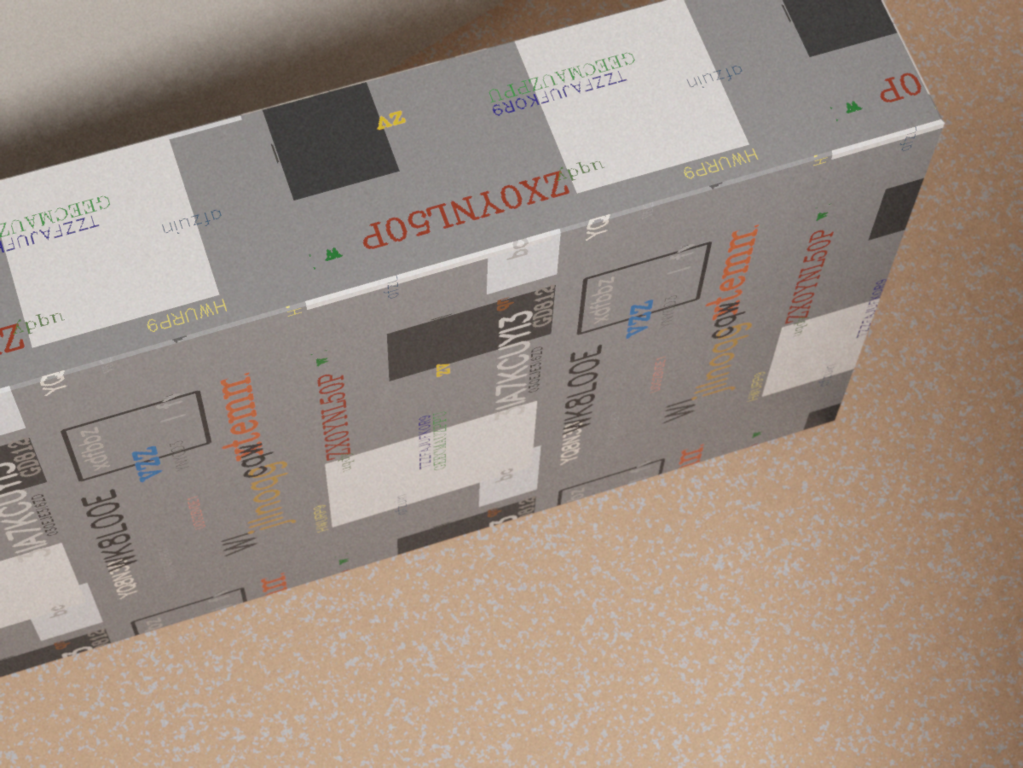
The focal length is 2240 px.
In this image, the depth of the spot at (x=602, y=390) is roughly 25 inches.
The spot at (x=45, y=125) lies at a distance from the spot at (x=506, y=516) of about 7 inches.
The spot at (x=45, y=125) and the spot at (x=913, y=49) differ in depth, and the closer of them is the spot at (x=45, y=125).
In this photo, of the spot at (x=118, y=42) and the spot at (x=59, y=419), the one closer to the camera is the spot at (x=59, y=419).
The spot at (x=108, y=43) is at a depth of 26 inches.
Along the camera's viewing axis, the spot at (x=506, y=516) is 27 inches out.
